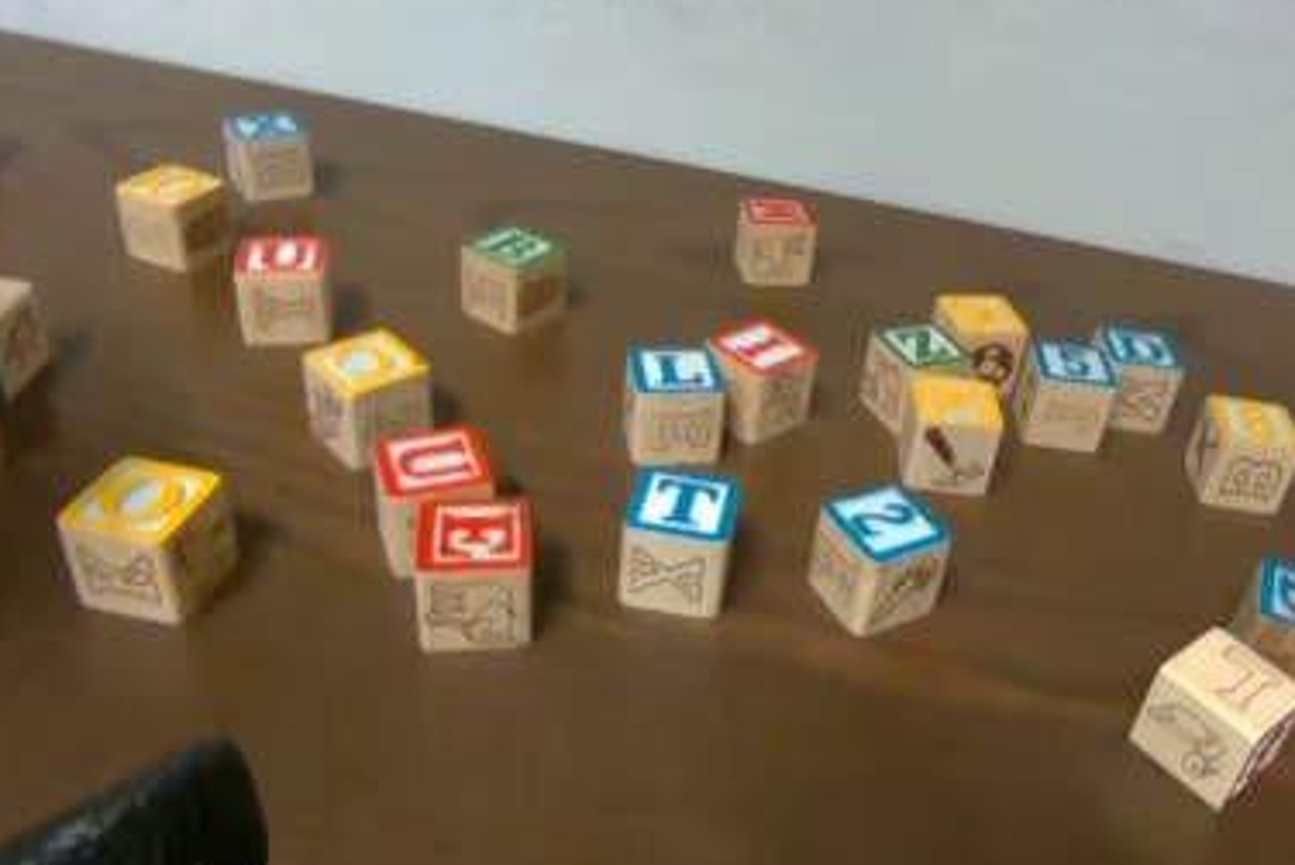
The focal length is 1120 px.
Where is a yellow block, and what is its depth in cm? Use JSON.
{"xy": [136, 504], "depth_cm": 29.0}
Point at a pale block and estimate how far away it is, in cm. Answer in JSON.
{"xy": [676, 532], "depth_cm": 31.0}
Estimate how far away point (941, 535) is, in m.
0.33
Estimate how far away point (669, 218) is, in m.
0.55
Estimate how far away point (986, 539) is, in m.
0.38
